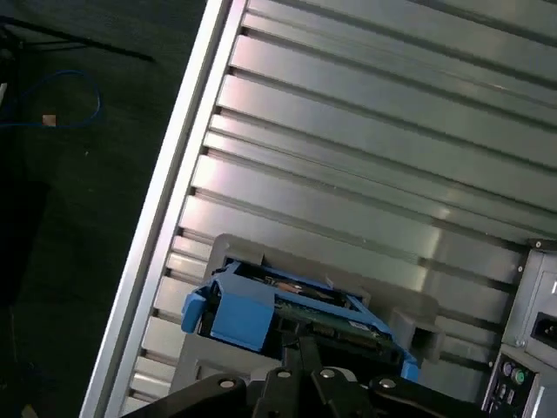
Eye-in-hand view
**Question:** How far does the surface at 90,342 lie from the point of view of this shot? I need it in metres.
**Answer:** 1.104 metres.

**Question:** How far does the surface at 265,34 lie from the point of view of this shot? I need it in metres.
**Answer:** 0.326 metres.

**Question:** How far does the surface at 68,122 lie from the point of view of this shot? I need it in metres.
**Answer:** 1.119 metres.

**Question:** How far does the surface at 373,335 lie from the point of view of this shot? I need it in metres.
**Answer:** 0.181 metres.

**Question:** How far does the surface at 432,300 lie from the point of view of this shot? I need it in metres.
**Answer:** 0.320 metres.

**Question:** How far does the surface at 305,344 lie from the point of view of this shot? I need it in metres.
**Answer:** 0.142 metres.

